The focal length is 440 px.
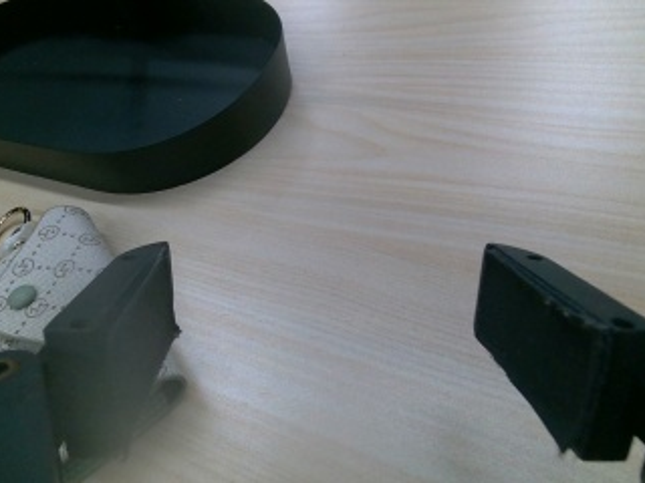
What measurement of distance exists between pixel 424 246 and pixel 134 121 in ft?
0.62

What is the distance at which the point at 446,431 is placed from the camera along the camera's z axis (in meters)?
0.14

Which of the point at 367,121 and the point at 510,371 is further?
the point at 367,121

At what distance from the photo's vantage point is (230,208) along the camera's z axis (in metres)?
0.21

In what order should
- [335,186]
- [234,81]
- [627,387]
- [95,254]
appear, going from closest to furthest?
1. [627,387]
2. [95,254]
3. [335,186]
4. [234,81]

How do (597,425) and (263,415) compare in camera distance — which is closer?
(597,425)

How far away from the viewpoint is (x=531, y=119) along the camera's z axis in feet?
0.71

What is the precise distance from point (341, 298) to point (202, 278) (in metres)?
0.06

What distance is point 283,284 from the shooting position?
17.9cm

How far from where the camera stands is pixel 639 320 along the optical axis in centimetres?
6.8

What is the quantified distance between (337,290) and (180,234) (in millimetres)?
81

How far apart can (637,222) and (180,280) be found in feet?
0.60

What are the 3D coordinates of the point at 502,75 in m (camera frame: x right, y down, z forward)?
(0.094, -0.087, 0.237)

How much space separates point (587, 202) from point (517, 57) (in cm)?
10.3

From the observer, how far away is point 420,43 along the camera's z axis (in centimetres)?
26.5

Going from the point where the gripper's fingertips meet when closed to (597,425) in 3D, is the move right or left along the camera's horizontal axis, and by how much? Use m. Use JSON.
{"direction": "right", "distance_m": 0.042}

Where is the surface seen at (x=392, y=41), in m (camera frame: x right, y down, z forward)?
(0.042, -0.122, 0.271)

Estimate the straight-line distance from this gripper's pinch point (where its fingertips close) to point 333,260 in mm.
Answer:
70

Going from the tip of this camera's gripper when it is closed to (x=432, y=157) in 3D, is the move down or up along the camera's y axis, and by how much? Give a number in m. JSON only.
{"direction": "up", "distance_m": 0.046}

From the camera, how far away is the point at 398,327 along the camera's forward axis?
0.16 m

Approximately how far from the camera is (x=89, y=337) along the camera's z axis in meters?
0.06

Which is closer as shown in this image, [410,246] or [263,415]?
[263,415]

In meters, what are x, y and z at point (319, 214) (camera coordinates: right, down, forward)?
(-0.002, -0.012, 0.198)

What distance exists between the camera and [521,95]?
0.23 m

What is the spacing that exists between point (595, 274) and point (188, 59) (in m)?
0.26

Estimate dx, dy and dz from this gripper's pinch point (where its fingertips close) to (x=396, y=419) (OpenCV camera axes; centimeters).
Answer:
(2.4, 5.1, 3.1)

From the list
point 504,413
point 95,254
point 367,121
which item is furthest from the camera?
point 367,121
